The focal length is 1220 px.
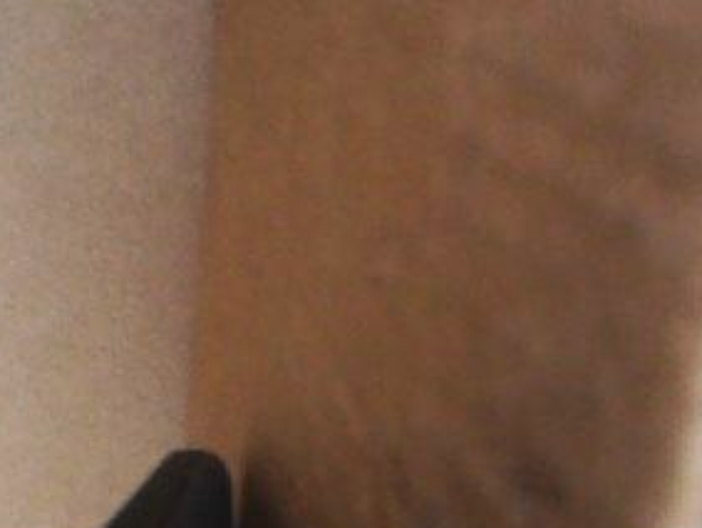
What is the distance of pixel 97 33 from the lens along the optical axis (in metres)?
0.16

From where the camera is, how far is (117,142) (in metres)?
0.16

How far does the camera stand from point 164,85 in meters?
0.16

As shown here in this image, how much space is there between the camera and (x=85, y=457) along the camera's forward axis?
17.9cm

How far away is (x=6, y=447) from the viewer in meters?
0.18

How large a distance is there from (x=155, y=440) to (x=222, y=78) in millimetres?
59

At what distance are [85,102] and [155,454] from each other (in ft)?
0.17

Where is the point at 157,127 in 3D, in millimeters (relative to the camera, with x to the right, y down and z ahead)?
(-25, -18, 162)

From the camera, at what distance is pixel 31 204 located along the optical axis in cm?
16.8

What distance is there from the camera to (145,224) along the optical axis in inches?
6.54

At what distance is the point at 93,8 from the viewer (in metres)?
0.16

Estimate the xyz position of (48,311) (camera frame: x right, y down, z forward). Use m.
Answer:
(-0.042, 0.006, 0.172)

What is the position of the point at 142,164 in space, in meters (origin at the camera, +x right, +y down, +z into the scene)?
(-0.028, -0.013, 0.164)

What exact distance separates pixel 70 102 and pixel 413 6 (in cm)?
8.7

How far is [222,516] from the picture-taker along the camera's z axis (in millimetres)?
110
